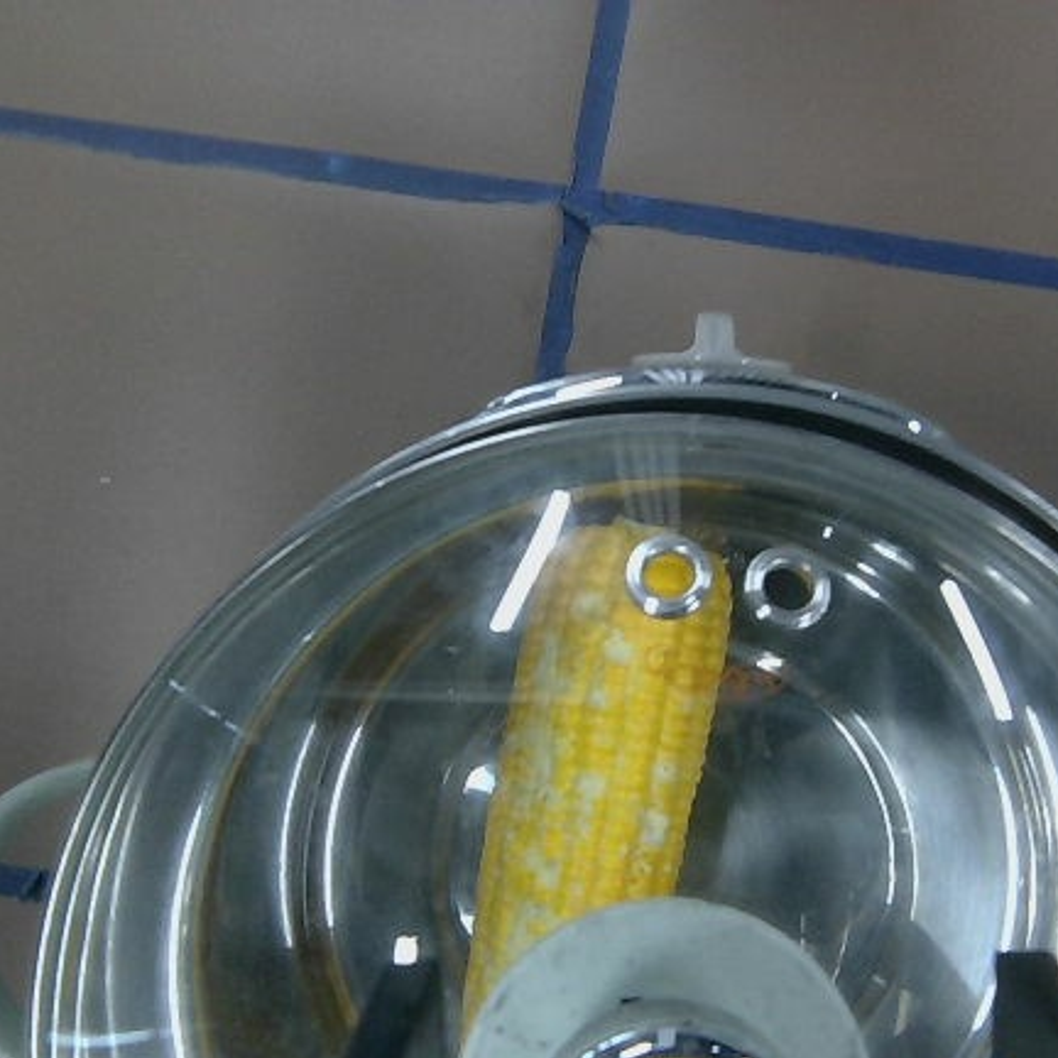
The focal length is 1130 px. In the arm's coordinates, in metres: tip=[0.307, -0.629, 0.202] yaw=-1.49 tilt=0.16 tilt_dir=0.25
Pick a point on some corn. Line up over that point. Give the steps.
Corn: pixel (615, 684)
Spot straight below the gripper: (711, 969)
Gap right in the image: about -0.019 m
Gap up in the image: about 0.043 m
Image right, in the arm's axes = (cos(yaw), sin(yaw)) = (cos(-1.49), sin(-1.49)) = (0.081, -0.997)
Image up, in the arm's axes = (-sin(yaw), cos(yaw)) = (0.997, 0.081)
Move = gap right * image right + gap up * image up = -0.019 * (0.081, -0.997) + 0.043 * (0.997, 0.081) = (0.041, 0.022) m
Goal = tip + move = (0.307, -0.629) + (0.041, 0.022) = (0.348, -0.607) m
Distance to move = sqrt(0.041^2 + 0.022^2) = 0.047 m
Already lined up (within 0.02 m)? 0.047 >= 0.02, so no
